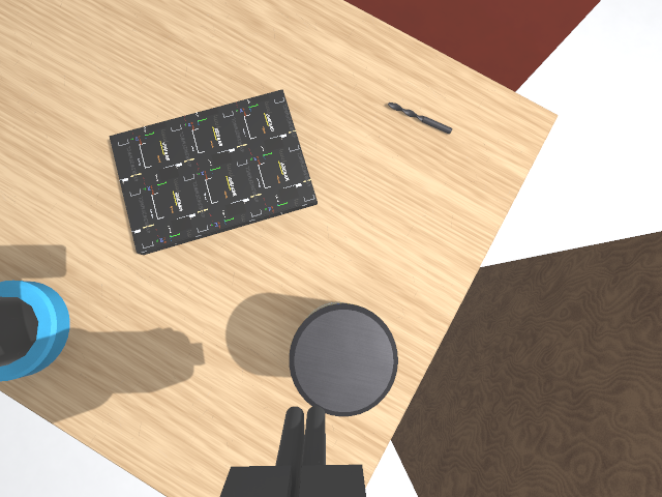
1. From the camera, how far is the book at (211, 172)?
Approximately 13.8in.
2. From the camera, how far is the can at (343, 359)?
Approximately 9.3in.
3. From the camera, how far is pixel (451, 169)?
Approximately 14.6in.
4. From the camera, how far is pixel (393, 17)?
Approximately 28.6in.
